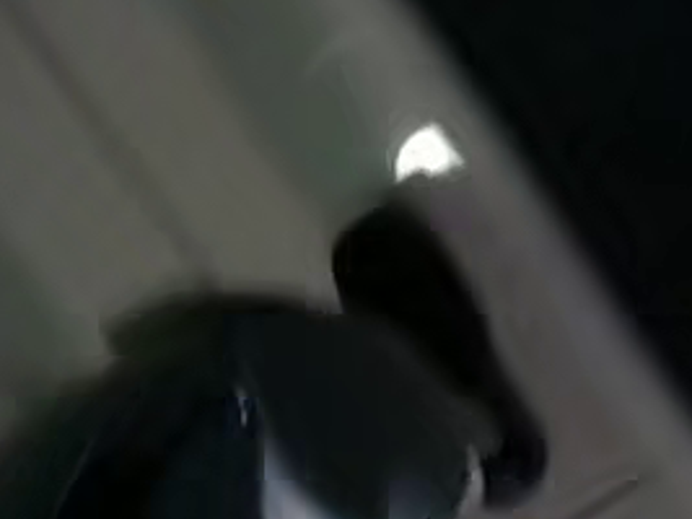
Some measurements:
the point at (42, 162) z distance from camera: 26.8 in
viewer distance to the point at (299, 507): 10.9 in
camera range to the point at (200, 489): 3.5 in
nearer item, the point at (159, 499) vs the point at (117, 214): the point at (159, 499)
depth of the point at (638, 343): 23.5 in
est. distance the point at (159, 499) to the point at (42, 162): 24.7 in
